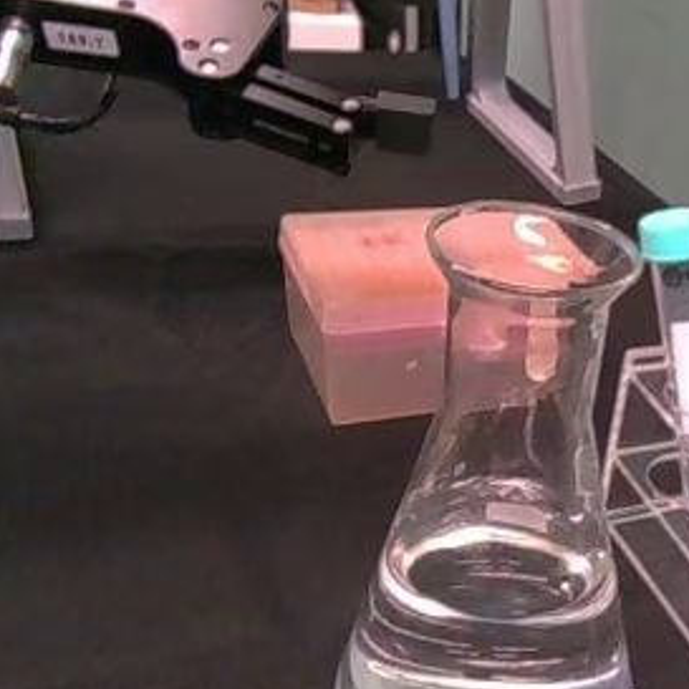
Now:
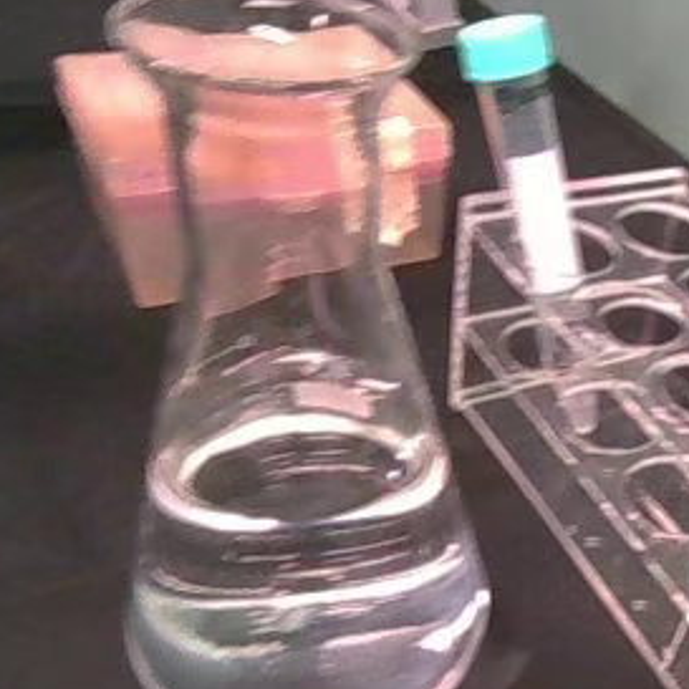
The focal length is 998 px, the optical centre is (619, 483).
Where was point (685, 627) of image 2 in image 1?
out of view
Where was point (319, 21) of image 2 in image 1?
[564, 234]
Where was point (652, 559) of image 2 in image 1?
out of view
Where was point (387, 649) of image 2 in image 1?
out of view
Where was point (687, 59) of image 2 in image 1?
out of view
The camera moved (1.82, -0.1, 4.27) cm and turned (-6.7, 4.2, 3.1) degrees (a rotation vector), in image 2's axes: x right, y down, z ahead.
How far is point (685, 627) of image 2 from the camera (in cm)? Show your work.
In image 1: out of view, so can't triangulate
Estimated depth ≈ 27.3 cm
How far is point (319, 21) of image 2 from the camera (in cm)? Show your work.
In image 1: (564, 234)
Lens distortion: small
Without the rotation = (564, 234) rotated by (6.7, -4.2, -3.1) degrees = (469, 109)
Parallax in x = 469 - 319 = 150 px
Pixels from centre = 469 - 619 = -150 px
Depth = (focal length · move right - pixels from centre · move ahead) / parallax = (998 · 1.82 - (-150) · 4.27) / 150 = (1816.36 - (-640.5)) / 150 = 2456.86 / 150 = 16.4 cm
